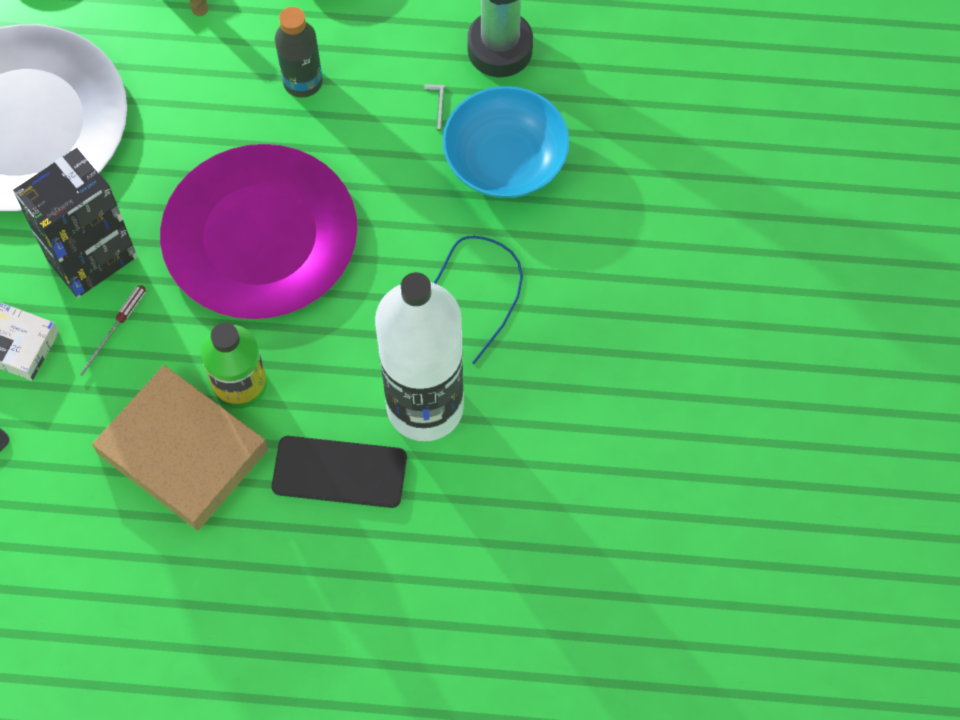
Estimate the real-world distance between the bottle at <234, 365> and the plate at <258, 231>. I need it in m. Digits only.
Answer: 0.24
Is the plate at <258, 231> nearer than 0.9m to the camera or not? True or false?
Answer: false
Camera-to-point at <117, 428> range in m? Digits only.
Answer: 1.98
